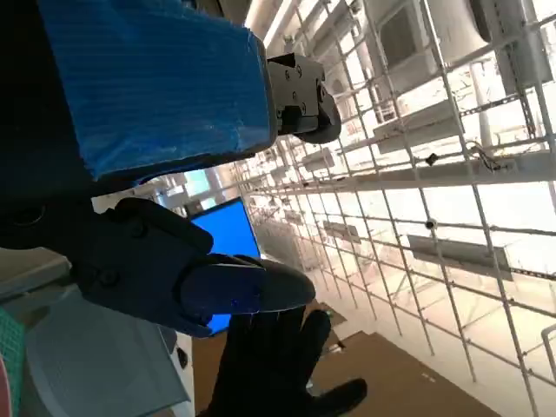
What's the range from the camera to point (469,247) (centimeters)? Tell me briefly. The estimated depth of point (469,247) from the camera is 268.3 centimeters.
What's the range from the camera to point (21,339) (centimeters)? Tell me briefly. The estimated depth of point (21,339) from the camera is 48.8 centimeters.
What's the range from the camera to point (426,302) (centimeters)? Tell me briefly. The estimated depth of point (426,302) from the camera is 341.4 centimeters.
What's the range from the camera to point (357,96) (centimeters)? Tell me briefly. The estimated depth of point (357,96) from the camera is 334.8 centimeters.
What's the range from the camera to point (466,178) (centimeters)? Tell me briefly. The estimated depth of point (466,178) from the camera is 235.9 centimeters.
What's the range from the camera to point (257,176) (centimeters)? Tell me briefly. The estimated depth of point (257,176) from the camera is 563.5 centimeters.
